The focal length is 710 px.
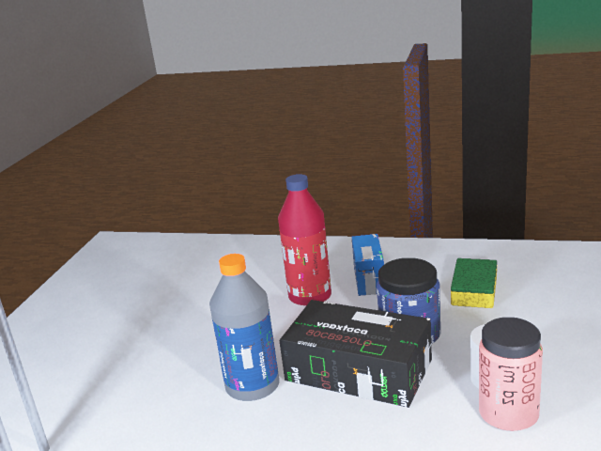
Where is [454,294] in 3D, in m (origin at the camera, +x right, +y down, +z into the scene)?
(0.214, 0.096, 0.993)

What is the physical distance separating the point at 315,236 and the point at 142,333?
0.287 metres

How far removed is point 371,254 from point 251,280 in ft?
0.889

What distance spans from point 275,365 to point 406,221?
6.837 feet

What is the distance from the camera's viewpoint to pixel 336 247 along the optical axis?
119.9 centimetres

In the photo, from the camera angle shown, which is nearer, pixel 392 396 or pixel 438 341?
pixel 392 396

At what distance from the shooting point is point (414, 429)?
79.0 centimetres

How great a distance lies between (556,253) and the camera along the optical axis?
1.107 m

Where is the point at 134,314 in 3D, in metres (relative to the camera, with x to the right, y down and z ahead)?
(-0.252, 0.135, 1.071)

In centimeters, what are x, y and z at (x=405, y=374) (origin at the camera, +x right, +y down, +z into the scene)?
(11.8, 16.7, 80.3)

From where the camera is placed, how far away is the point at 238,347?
0.827 m

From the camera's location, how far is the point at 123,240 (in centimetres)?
131.4

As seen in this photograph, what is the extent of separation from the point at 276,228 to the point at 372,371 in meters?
2.150

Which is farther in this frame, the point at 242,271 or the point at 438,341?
the point at 438,341

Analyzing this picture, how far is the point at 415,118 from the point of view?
6.712ft

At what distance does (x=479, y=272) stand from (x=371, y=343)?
263mm

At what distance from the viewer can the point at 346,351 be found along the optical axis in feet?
2.711

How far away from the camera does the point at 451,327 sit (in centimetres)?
95.8

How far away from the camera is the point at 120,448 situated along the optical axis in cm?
80.8

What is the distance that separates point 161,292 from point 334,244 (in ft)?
0.986
